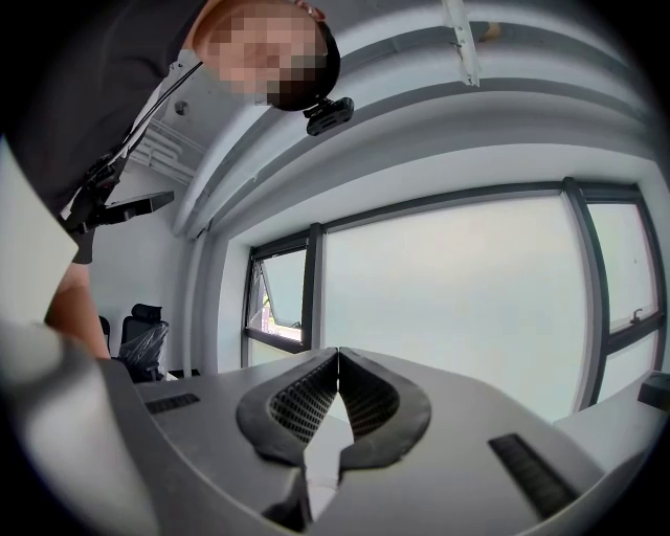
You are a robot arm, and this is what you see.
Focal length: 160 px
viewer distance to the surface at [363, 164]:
26.1 inches
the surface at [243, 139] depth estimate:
61.2 inches
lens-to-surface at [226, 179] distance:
34.3 inches
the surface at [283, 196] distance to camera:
38.0 inches
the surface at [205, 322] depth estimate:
56.3 inches
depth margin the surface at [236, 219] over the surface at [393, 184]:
27.2 inches
